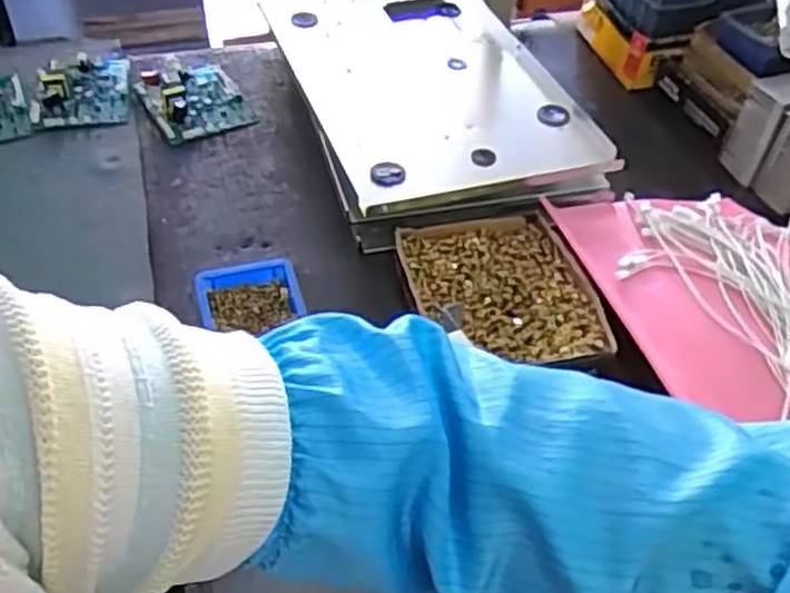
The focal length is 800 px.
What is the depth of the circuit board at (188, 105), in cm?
111.3
